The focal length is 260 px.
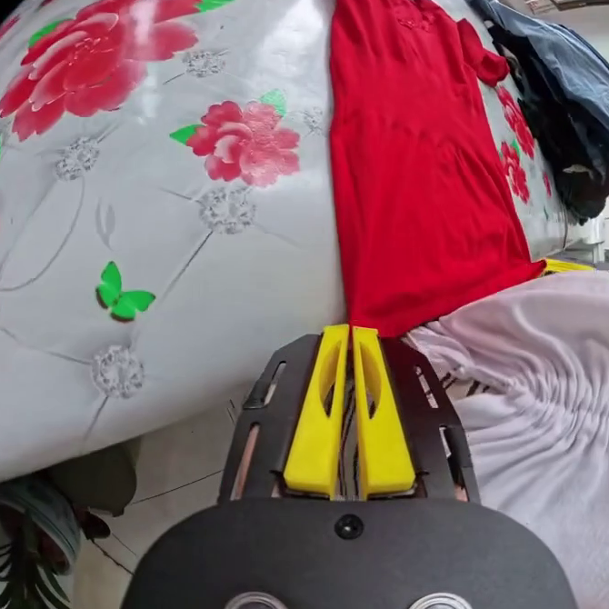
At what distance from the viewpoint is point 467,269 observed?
0.246 m

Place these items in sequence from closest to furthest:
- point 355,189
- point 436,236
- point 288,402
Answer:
1. point 288,402
2. point 355,189
3. point 436,236

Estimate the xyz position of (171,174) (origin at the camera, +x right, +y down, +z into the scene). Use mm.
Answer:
(-89, -84, 146)

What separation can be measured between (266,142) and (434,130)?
0.685 feet

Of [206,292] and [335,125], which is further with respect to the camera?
[335,125]

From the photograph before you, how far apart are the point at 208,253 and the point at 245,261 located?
0.079 ft

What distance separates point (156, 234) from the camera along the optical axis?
0.469 ft

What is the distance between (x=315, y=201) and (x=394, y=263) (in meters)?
0.083

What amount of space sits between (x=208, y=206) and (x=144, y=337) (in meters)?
0.088

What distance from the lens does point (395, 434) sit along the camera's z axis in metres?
0.066

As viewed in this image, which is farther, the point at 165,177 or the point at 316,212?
the point at 316,212

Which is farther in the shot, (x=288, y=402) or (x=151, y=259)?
(x=151, y=259)

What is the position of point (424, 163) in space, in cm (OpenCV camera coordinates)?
(12.1, -15.5, 23.1)

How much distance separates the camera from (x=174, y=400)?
0.476ft

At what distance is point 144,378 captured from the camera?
0.138 m

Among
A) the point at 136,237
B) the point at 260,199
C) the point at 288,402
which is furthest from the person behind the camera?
the point at 260,199

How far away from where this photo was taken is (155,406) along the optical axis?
0.460 ft

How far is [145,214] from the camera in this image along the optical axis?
141 mm

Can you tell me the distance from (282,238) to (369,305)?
0.275 feet

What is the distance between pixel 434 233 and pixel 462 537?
25.3 cm

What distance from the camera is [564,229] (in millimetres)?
522

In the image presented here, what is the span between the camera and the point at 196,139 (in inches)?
5.99

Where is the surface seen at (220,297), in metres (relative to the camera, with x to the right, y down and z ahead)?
(-0.052, -0.005, 0.156)
